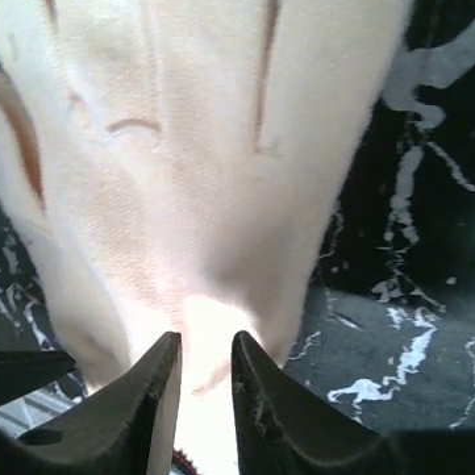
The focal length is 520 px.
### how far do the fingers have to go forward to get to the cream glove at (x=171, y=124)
The cream glove at (x=171, y=124): 3.7 cm.

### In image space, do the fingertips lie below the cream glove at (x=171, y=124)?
Yes.

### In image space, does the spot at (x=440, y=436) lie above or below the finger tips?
The spot at (x=440, y=436) appears below the finger tips in the photo.

